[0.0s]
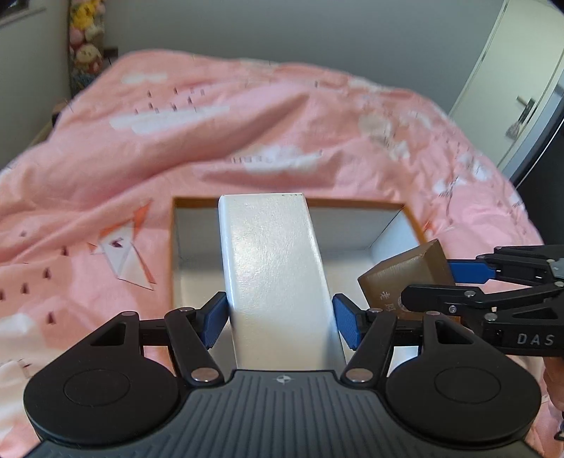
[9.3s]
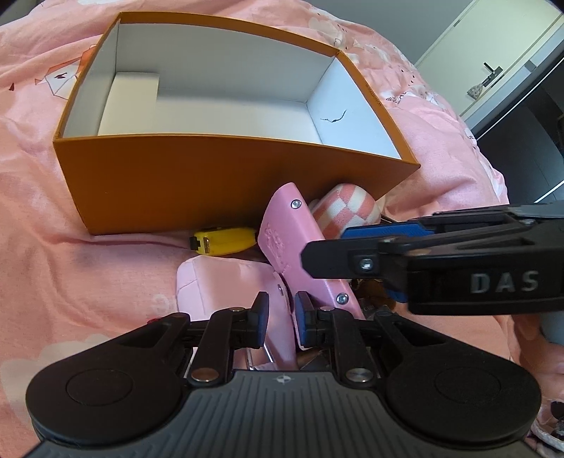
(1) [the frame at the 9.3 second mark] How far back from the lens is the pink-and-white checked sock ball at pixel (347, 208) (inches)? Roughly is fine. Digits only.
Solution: 8
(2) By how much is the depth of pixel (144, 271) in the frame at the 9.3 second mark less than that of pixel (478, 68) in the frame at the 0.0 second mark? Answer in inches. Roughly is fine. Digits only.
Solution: 54
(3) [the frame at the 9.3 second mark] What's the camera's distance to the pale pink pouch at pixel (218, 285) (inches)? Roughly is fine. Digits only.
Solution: 7
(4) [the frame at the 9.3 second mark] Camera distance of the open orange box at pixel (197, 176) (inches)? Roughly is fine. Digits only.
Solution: 6
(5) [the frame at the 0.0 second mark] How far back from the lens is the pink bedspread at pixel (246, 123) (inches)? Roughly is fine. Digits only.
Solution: 17
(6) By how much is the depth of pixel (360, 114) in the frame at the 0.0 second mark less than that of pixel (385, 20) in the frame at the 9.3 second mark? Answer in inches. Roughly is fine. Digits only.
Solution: 37
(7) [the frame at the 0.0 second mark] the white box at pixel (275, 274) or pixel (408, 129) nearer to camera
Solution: white box at pixel (275, 274)
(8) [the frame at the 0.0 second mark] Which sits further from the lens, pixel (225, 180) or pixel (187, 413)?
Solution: pixel (225, 180)
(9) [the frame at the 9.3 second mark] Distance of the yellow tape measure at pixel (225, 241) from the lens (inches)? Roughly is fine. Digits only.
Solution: 8
